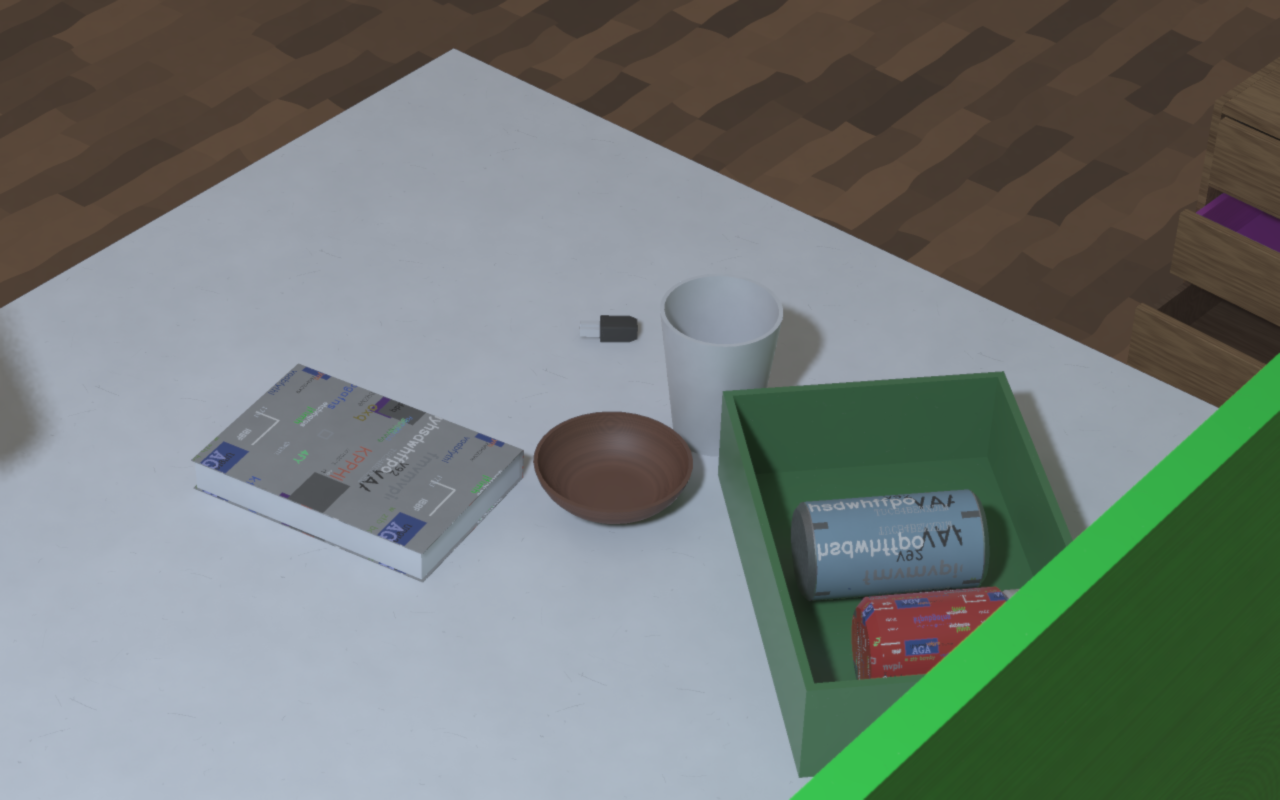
The cup near (715, 349) sits 1.98 meters from the camera.
Pixel (136, 243) sits 2.24 meters from the camera.
Between pixel (456, 103) and the can near (889, 545), the one that lies farther from the camera is pixel (456, 103).
Taking depth into account, the cup near (715, 349) and the bowl near (613, 466) are 0.12 meters apart.
